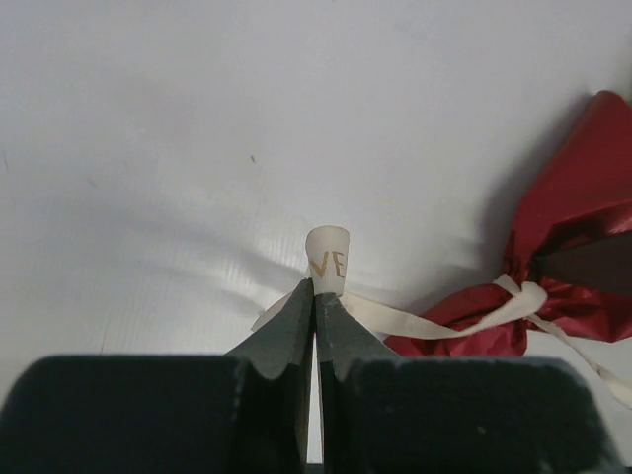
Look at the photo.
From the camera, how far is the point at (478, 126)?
42.5 cm
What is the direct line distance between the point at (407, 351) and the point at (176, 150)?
27.3 cm
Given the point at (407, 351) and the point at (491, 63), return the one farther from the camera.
the point at (491, 63)
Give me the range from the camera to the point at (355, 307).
38.7 cm
